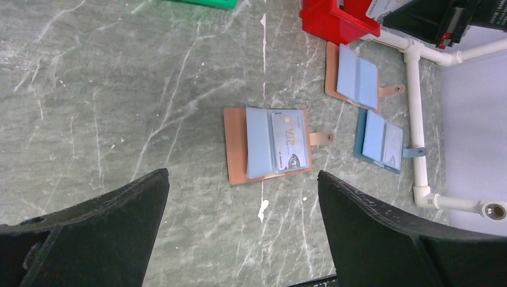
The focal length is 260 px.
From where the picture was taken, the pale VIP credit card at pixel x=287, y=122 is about 16.0 inches away.
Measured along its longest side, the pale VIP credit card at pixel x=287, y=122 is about 3.5 inches.
